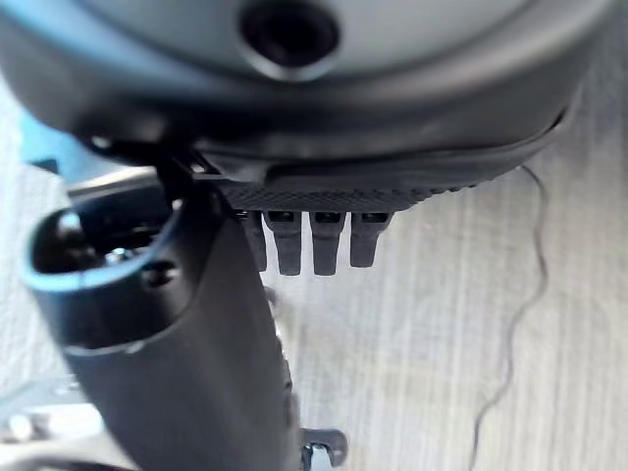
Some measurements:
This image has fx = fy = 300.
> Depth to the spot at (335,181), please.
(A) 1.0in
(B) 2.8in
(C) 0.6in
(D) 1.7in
B
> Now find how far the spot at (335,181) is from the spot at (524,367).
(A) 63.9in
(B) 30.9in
B
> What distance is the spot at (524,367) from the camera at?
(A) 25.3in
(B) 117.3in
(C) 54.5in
A
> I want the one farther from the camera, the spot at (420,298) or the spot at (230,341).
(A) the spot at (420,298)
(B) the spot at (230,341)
A
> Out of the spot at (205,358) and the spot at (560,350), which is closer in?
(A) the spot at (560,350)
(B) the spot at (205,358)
B
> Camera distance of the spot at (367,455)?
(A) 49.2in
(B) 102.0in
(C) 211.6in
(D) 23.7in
D
